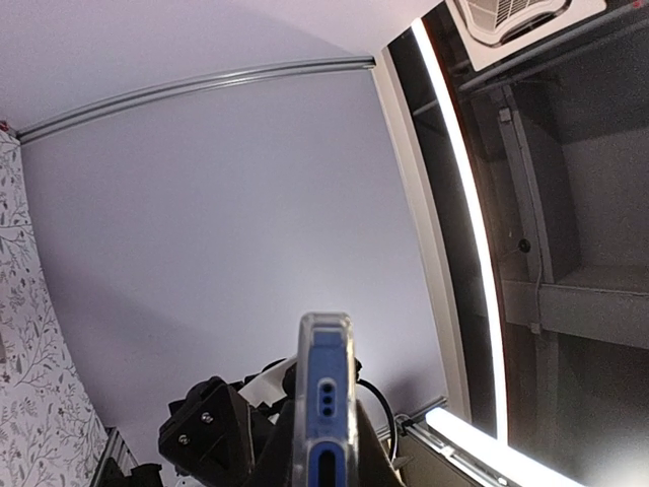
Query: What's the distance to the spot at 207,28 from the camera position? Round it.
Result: 53 cm
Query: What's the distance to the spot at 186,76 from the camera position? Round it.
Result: 70 cm
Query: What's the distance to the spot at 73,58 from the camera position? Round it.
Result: 44 cm
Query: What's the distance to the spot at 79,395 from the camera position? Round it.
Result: 56 cm
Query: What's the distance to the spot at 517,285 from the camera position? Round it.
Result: 231 cm
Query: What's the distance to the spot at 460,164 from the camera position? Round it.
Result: 206 cm
